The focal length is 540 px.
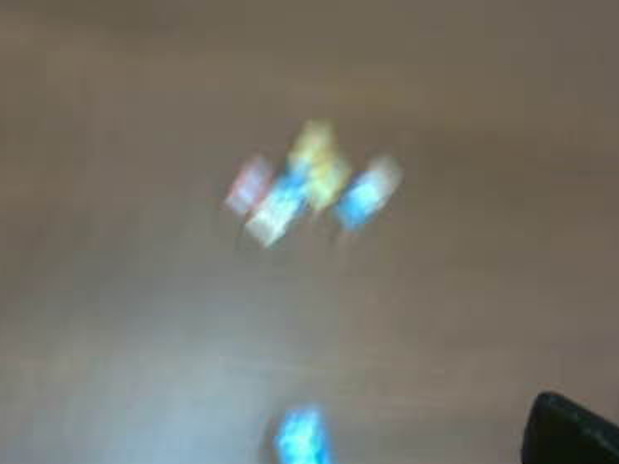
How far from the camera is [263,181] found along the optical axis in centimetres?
51.9

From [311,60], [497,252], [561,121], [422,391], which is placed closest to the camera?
[422,391]

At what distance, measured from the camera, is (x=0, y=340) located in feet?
1.216

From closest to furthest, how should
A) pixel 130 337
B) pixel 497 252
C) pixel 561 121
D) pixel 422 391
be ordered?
pixel 130 337 → pixel 422 391 → pixel 497 252 → pixel 561 121

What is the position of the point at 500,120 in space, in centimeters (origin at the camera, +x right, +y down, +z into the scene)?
(24.5, -14.6, 74.1)

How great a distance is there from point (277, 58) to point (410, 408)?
421mm

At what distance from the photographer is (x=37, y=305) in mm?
394

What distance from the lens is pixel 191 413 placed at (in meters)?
0.398

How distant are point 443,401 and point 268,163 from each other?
279 mm

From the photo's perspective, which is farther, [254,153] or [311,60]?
[311,60]

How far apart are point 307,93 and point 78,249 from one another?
33.1 centimetres

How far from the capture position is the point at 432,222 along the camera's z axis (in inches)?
23.45

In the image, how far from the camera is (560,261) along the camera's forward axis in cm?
63.4

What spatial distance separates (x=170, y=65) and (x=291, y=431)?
40.8 centimetres

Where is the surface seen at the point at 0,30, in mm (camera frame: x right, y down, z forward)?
(-322, -212, 523)

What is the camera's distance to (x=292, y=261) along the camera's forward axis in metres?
0.504

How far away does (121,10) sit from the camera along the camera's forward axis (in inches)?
23.01

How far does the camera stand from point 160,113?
54.1 cm

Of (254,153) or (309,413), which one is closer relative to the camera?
(309,413)

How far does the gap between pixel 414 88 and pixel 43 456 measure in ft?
1.932

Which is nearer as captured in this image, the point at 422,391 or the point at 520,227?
the point at 422,391

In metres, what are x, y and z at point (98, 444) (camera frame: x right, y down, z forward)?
(-0.148, 0.150, 0.361)
